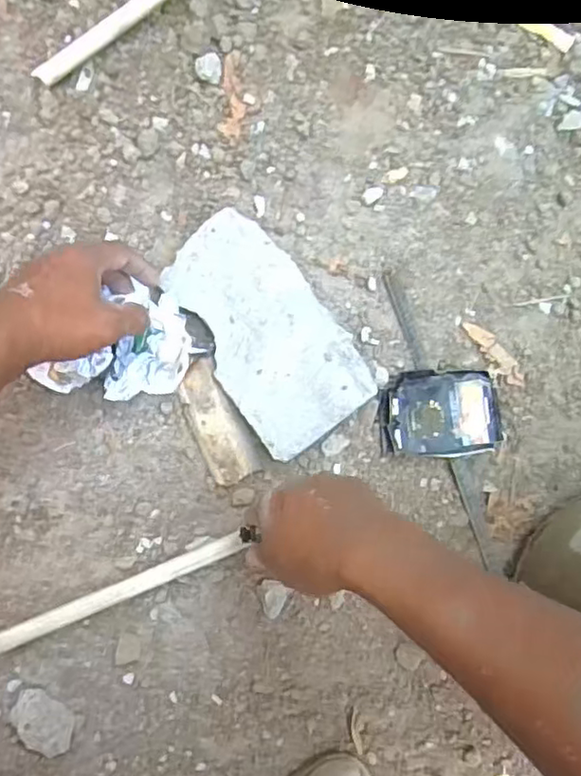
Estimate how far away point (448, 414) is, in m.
0.576
